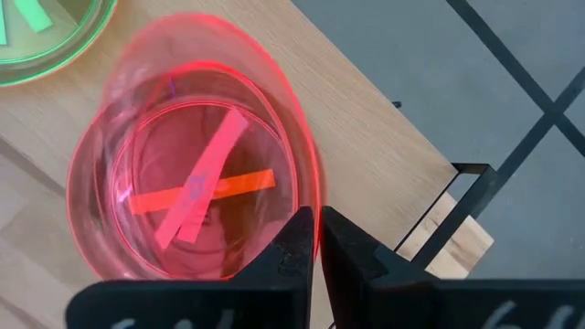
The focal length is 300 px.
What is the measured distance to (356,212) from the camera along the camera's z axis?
22.6cm

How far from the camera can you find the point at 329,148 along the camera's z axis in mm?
221

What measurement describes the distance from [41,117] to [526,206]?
1.863 meters

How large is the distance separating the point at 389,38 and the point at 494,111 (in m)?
0.639

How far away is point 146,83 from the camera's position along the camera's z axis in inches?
7.44

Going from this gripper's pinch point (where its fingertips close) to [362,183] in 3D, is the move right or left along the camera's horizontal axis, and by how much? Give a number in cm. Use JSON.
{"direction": "right", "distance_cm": 4.4}

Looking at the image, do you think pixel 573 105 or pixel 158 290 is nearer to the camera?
pixel 158 290

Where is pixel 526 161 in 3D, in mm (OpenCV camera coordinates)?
(1181, -30, 1460)

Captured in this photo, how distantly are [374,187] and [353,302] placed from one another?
0.556 ft

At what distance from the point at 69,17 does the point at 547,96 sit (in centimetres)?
196.2

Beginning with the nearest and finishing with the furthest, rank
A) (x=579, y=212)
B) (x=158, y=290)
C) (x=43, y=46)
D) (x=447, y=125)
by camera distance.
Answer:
(x=158, y=290)
(x=43, y=46)
(x=447, y=125)
(x=579, y=212)

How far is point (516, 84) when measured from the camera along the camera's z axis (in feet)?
4.766

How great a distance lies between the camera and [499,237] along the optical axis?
4.703ft

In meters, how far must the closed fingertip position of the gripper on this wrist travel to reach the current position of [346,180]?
0.119

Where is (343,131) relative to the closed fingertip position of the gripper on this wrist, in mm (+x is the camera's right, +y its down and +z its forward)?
(29, -46, 113)

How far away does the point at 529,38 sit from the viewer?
1463 mm

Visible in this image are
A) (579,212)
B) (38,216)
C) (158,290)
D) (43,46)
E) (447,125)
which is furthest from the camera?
(579,212)

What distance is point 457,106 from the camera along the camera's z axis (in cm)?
139.6

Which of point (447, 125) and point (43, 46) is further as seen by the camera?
point (447, 125)

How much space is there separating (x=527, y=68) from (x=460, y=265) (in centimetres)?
154.2

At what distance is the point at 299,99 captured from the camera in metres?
0.215

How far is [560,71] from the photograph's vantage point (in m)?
1.492

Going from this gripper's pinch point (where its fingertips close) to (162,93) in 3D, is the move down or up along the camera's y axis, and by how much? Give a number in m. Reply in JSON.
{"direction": "up", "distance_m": 0.066}

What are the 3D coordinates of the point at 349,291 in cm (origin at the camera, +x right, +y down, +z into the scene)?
(1.4, 2.9, 6.9)

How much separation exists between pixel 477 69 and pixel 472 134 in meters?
0.314

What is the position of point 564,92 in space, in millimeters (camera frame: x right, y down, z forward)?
(1408, -383, 1504)

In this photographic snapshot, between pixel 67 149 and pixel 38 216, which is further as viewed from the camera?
pixel 38 216
